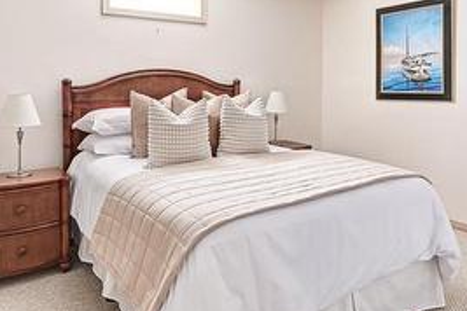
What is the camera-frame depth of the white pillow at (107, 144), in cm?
290.4
